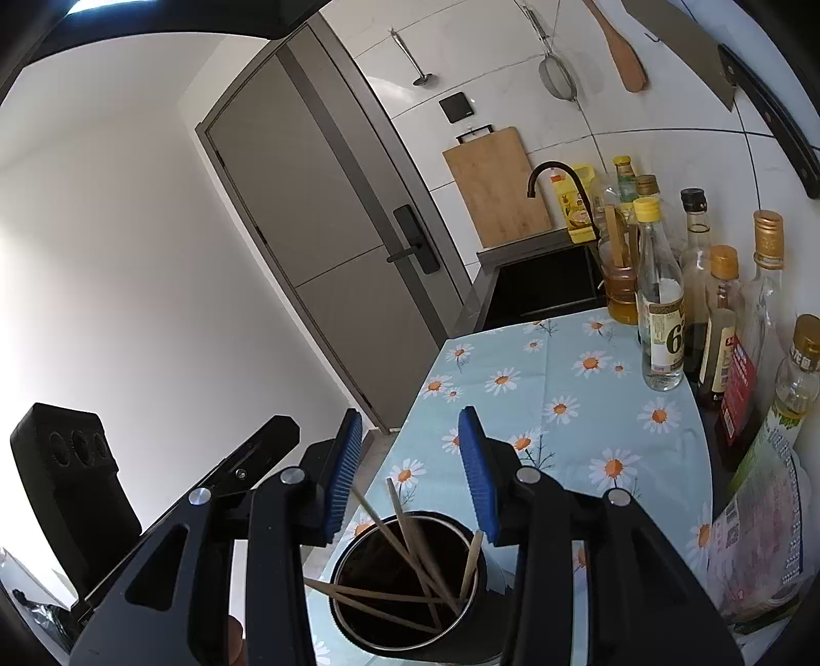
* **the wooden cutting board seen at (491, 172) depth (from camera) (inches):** 34.8
